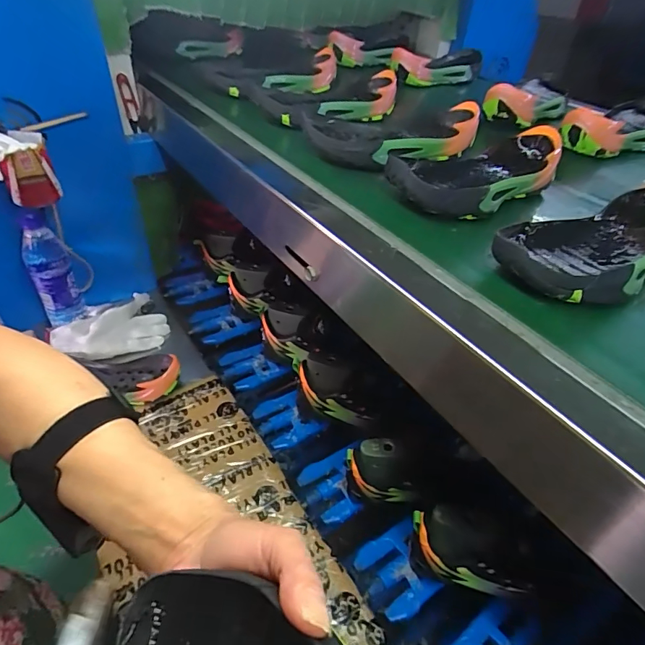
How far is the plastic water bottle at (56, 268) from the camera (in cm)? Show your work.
Edges: (25, 209), (72, 320)
Actual size ≈ 20.4 cm
Size in the image = sqrt((72 - 25)^2 + (320 - 209)^2) = 121 px
Focal length ≈ 440 px
Depth = focal length * actual size / size in the image = 440 * 20.4 / 121 = 74.2 cm
